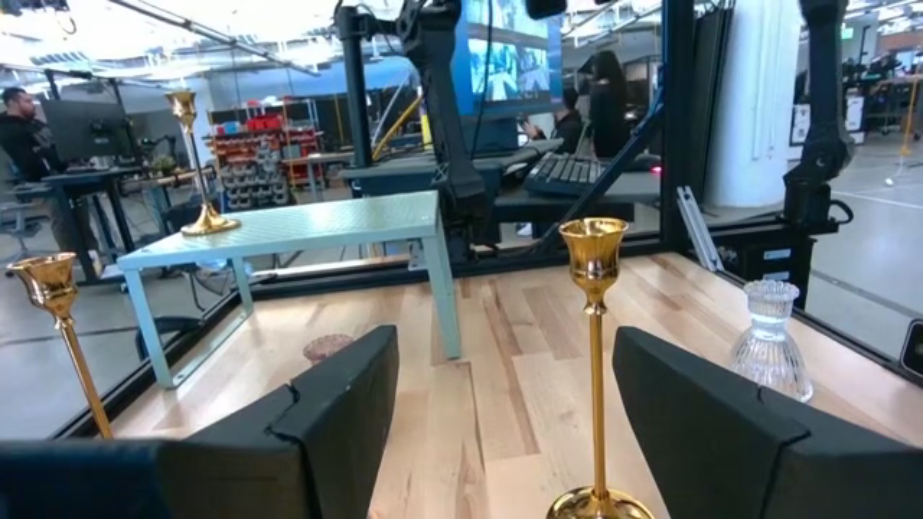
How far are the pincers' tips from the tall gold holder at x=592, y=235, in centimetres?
11.3 centimetres

